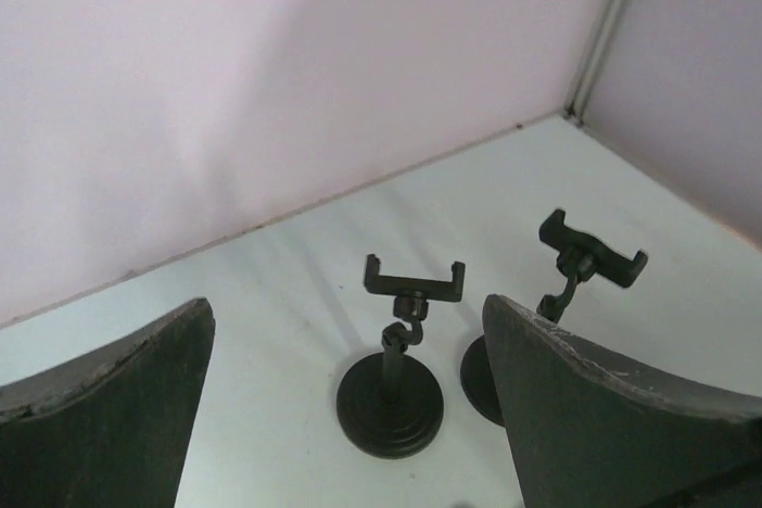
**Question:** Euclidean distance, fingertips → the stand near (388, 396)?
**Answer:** The fingertips are 13.8 in from the stand near (388, 396).

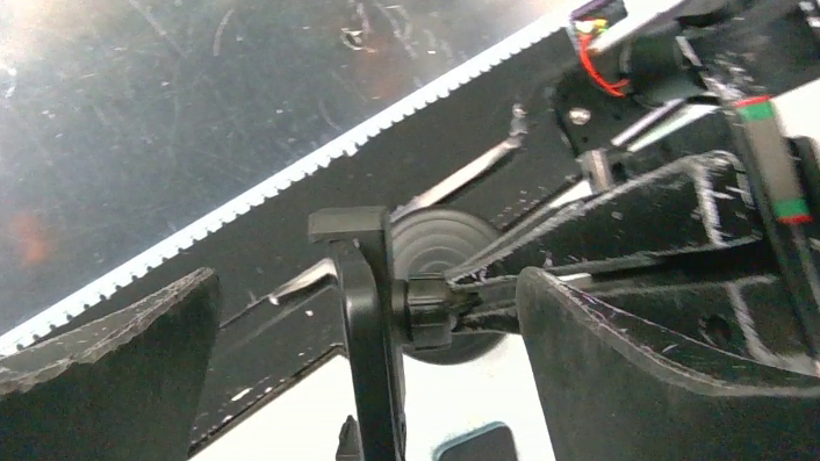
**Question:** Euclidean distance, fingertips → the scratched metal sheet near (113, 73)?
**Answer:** The fingertips are 10.3 in from the scratched metal sheet near (113, 73).

